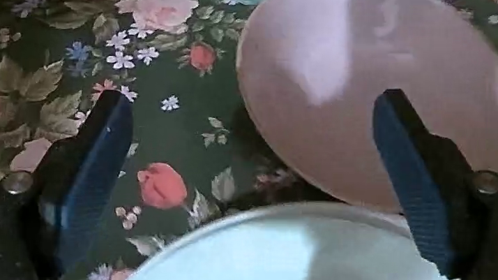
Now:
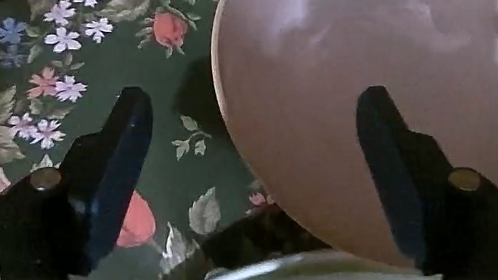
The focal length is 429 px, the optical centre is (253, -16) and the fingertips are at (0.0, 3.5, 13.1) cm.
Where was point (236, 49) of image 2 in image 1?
[255, 72]
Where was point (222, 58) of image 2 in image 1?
[244, 78]
